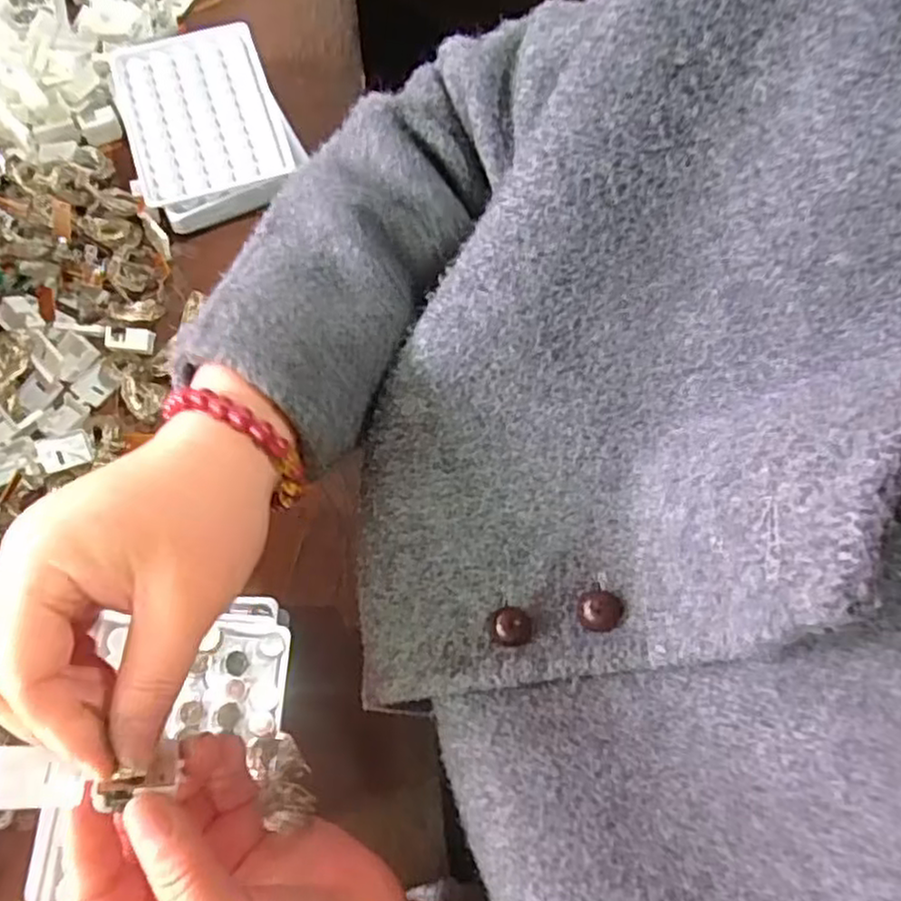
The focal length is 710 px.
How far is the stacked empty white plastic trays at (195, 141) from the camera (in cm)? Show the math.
Edges: (178, 34), (239, 218)
Actual size ≈ 12.7 cm
Apparent size = √((239 − 178)² + (218 − 34)²) = 194 px
Distance = focal length × actual size / apparent size = 710 × 12.7 / 194 = 46.5 cm
